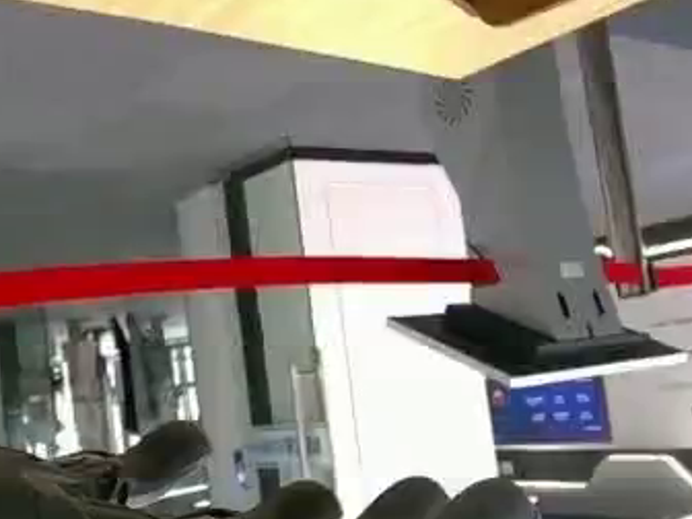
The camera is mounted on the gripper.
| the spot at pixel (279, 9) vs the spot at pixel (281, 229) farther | spot at pixel (281, 229) |
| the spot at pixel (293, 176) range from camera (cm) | 380 |
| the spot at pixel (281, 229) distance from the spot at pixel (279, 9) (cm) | 329 |
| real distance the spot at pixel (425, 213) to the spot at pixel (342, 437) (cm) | 119 |
